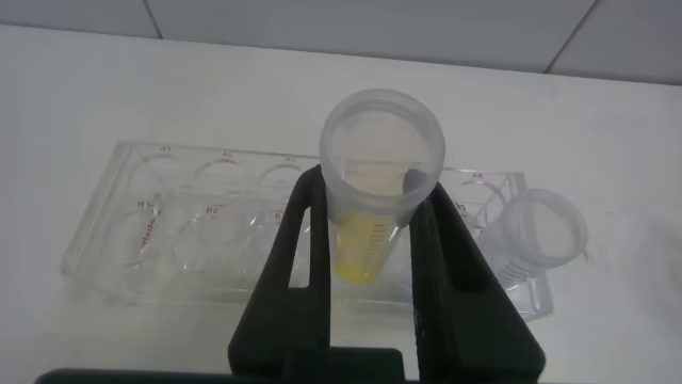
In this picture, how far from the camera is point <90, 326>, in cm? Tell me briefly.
Point <90, 326> is at a depth of 21.9cm.

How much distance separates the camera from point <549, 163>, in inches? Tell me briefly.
The range from the camera to point <549, 163> is 11.8in.

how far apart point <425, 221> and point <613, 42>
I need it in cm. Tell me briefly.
The distance separating point <425, 221> and point <613, 42> is roughly 35.3cm.

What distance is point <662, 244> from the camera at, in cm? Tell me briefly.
The distance between the lens and point <662, 244> is 26.6cm.

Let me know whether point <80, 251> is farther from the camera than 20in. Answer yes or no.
No.

